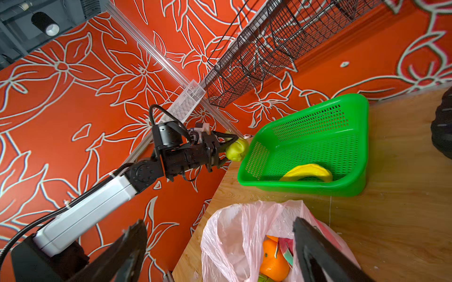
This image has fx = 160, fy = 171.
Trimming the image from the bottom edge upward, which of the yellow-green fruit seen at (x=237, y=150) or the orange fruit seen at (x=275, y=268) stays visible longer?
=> the yellow-green fruit
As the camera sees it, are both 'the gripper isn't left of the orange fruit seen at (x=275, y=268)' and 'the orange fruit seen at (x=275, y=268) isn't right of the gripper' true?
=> no
